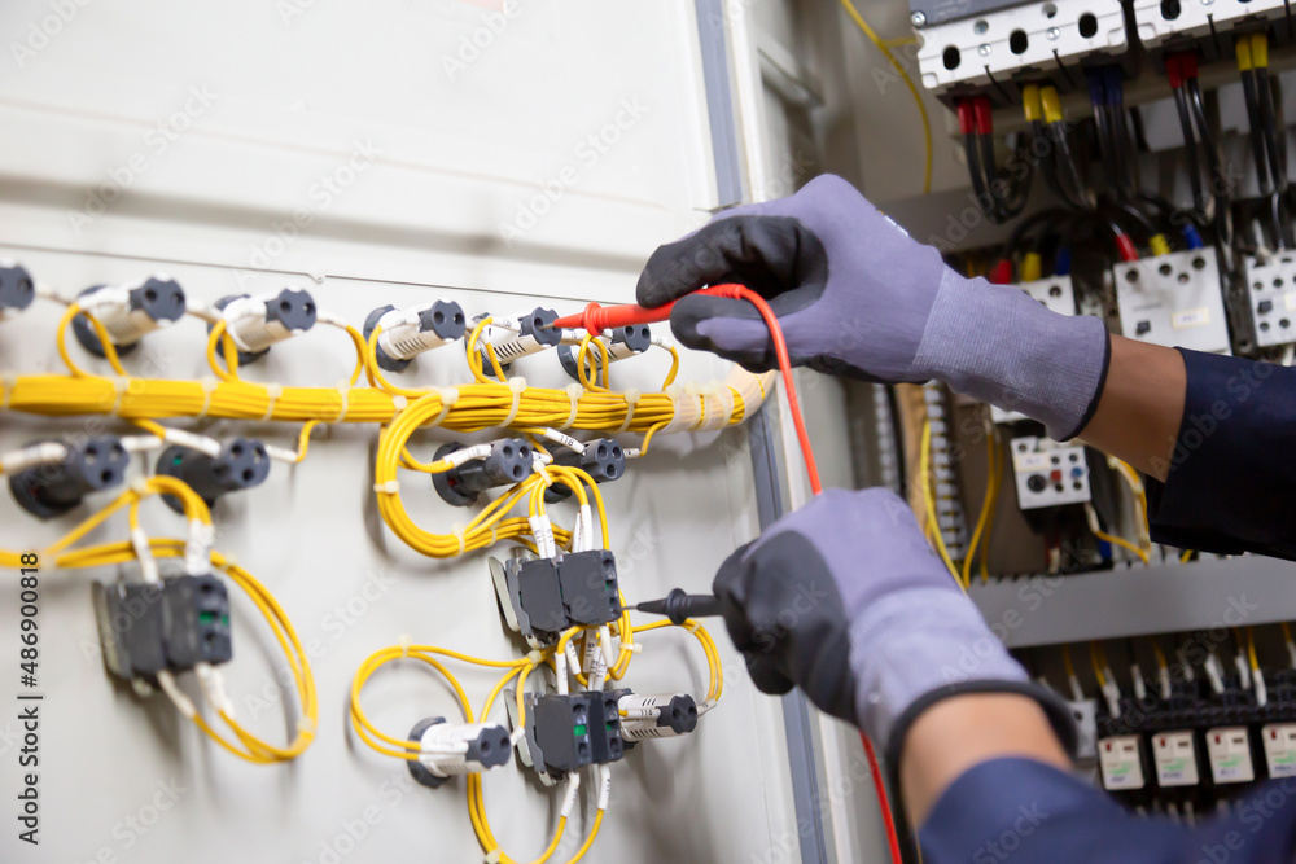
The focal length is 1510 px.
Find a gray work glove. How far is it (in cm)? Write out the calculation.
Position in the image: (875, 308)
Endpoints: (661, 246), (1104, 375)
Apparent size = √((1104 - 661)² + (375 - 246)²) = 461 px
Actual size ≈ 20.4 cm
Depth = focal length · actual size / apparent size = 1510 · 20.4 / 461 = 66.8 cm
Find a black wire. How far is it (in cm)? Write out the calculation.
Position in the image: (1190, 150)
Endpoints: (1178, 87), (1203, 216)
Apparent size = √((1203 - 1178)² + (216 - 87)²) = 131 px
Actual size ≈ 7.6 cm
Depth = focal length · actual size / apparent size = 1510 · 7.6 / 131 = 87.6 cm
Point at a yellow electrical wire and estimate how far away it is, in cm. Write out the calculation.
Position in the image: (931, 501)
Endpoints: (923, 422), (963, 590)
Apparent size = √((963 - 923)² + (590 - 422)²) = 173 px
Actual size ≈ 11.2 cm
Depth = focal length · actual size / apparent size = 1510 · 11.2 / 173 = 97.8 cm
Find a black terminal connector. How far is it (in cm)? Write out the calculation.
Position in the image: (163, 625)
Endpoints: (99, 631), (228, 619)
Apparent size = √((228 - 99)² + (631 - 619)²) = 130 px
Actual size ≈ 4.7 cm
Depth = focal length · actual size / apparent size = 1510 · 4.7 / 130 = 54.6 cm
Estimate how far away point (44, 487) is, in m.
0.547
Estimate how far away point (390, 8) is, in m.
0.681
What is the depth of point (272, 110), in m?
0.630
